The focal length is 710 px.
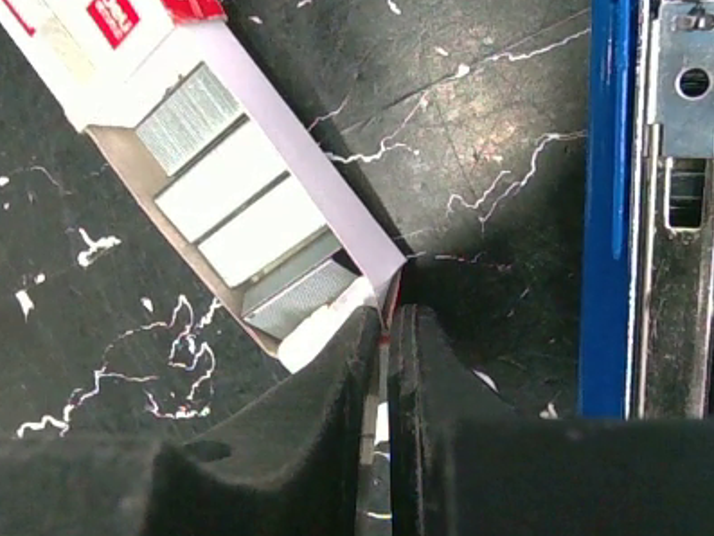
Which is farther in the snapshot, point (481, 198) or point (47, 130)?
point (47, 130)

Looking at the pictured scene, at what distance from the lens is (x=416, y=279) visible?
150 mm

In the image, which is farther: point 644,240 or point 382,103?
point 382,103

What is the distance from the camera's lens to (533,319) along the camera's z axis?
0.141m

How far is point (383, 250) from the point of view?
14.8cm

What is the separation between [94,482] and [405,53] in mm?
114

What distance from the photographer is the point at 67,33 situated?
0.143 meters

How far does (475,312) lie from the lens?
0.146 meters

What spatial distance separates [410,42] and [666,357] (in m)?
0.073

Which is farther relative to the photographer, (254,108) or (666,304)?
(254,108)

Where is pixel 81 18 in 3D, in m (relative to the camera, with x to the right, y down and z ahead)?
(-0.053, -0.048, 0.141)

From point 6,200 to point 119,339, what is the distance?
0.153 feet

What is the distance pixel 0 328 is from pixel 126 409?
0.148 ft

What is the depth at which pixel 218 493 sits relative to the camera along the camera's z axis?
0.147 feet

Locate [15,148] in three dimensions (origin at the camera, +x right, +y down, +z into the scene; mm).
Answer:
(-86, -30, 186)

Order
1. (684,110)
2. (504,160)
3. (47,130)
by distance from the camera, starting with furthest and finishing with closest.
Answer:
(47,130)
(504,160)
(684,110)

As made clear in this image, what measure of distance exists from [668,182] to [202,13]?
0.094 m

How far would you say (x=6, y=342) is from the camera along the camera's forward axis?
0.214m

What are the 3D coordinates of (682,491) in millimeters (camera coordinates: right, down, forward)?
(15, 10, 31)

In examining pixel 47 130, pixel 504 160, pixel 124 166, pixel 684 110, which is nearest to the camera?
pixel 684 110

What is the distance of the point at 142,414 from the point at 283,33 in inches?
4.42

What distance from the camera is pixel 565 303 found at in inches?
5.40

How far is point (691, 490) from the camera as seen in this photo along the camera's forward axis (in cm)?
3.1
